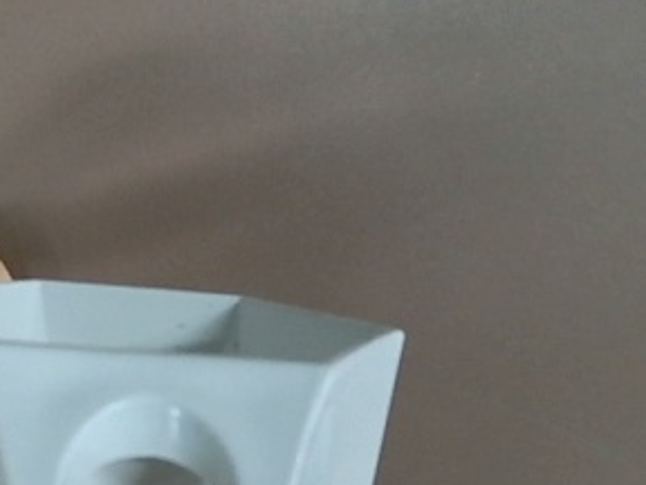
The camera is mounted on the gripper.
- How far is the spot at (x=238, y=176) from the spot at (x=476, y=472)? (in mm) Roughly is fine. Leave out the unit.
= 190
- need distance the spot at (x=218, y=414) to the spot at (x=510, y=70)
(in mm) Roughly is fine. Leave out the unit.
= 344
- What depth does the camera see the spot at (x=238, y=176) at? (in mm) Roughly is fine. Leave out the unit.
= 373
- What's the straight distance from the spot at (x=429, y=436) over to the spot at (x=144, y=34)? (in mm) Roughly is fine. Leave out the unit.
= 226
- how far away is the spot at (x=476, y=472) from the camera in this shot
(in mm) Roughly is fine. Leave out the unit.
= 436
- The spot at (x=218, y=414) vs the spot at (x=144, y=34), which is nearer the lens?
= spot at (x=218, y=414)
